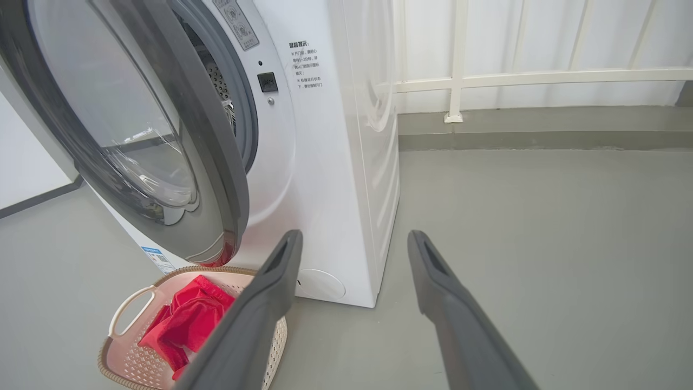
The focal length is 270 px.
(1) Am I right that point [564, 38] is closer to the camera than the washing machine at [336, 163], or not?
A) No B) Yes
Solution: A) No
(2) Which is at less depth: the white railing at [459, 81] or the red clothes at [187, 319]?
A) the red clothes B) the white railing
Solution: A) the red clothes
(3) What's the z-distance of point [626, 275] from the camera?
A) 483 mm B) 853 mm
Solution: A) 483 mm
